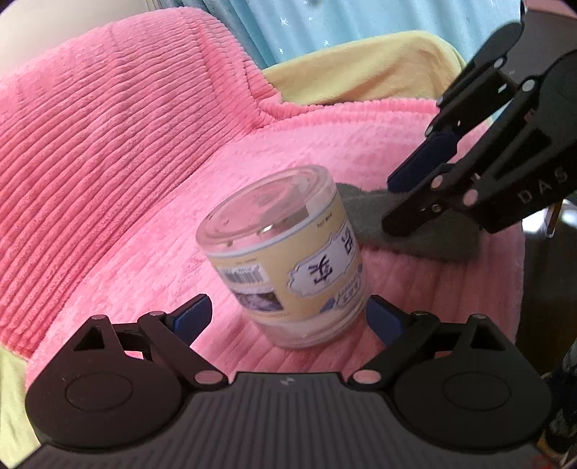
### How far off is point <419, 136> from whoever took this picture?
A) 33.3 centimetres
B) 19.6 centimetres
A

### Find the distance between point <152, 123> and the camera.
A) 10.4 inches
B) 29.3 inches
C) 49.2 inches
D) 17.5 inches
D

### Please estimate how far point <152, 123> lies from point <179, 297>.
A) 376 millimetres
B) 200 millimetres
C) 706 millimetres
A

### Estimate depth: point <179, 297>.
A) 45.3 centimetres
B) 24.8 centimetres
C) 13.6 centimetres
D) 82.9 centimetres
B

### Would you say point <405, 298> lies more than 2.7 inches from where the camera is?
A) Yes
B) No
A

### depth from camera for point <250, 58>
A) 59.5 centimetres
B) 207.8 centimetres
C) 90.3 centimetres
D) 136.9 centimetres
A

